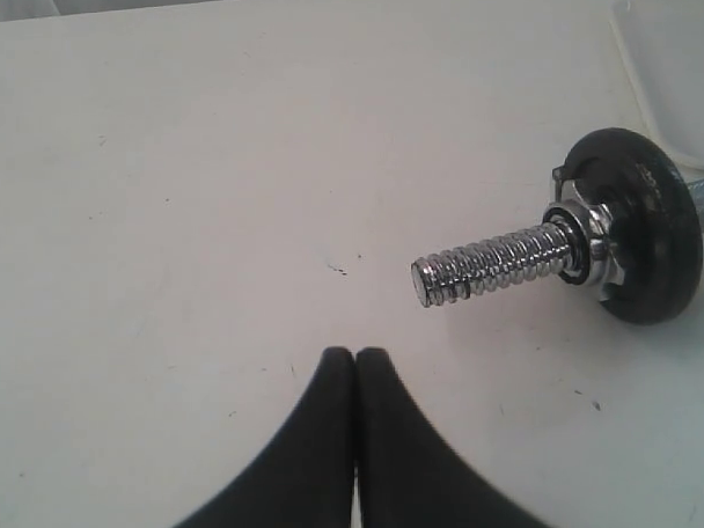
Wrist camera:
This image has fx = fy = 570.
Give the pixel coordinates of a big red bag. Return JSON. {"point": null}
